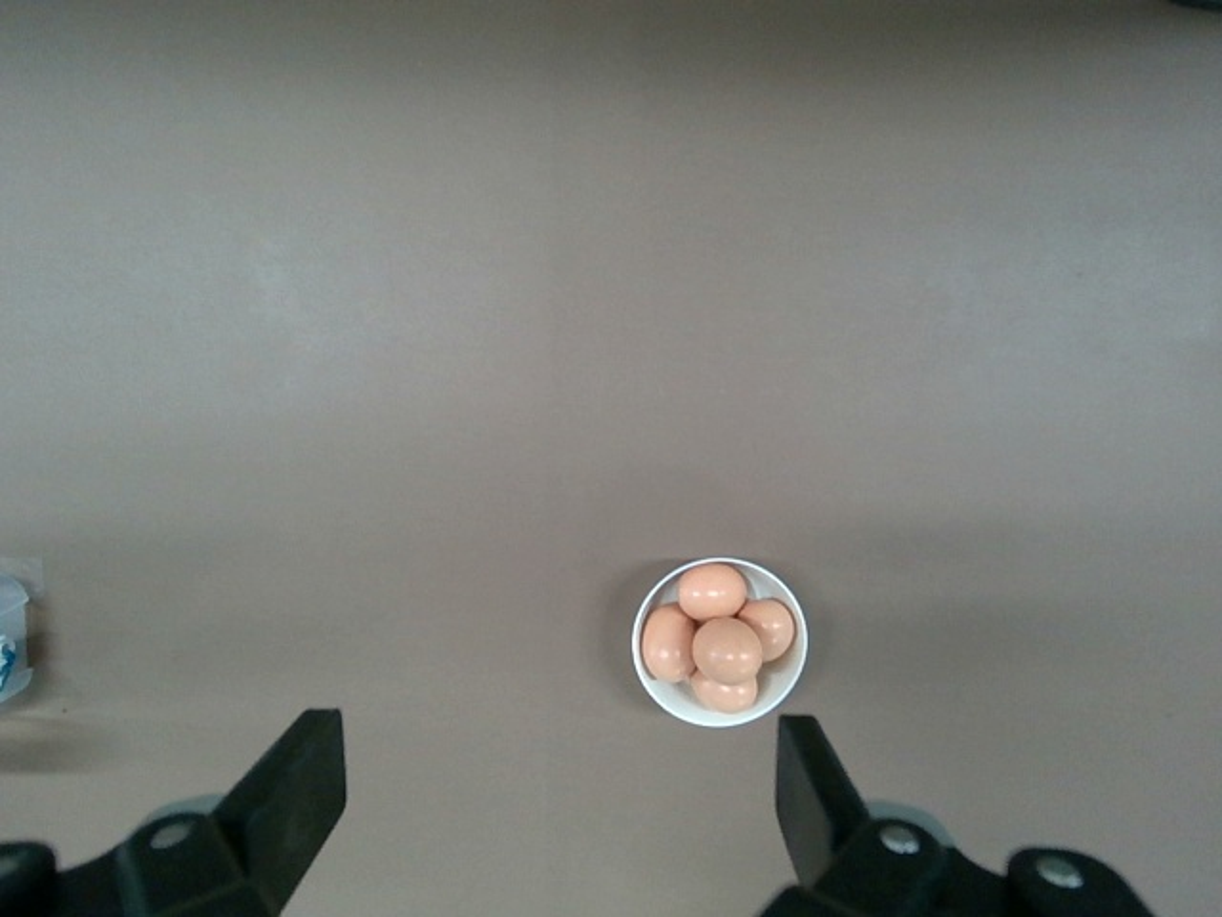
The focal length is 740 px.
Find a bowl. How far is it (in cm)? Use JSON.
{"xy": [778, 677], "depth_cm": 51.3}
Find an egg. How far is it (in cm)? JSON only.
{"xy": [669, 631], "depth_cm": 50.1}
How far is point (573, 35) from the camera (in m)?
0.51
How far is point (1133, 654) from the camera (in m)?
0.55
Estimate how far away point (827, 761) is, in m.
0.13
